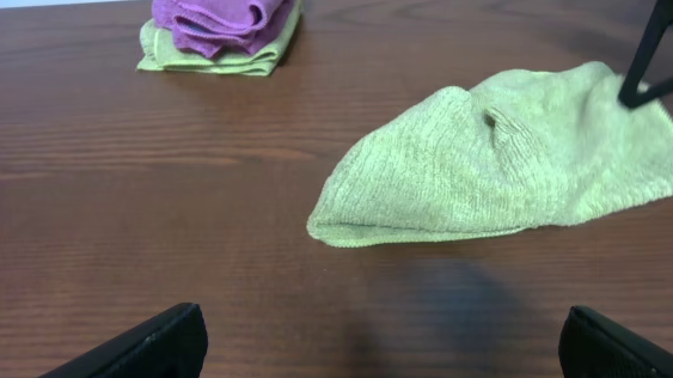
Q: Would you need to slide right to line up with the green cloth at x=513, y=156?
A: yes
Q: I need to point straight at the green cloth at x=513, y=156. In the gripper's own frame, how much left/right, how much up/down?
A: right: 4 inches and down: 1 inch
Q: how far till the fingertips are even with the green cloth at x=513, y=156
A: 7 inches
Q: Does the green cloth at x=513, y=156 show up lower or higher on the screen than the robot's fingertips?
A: higher
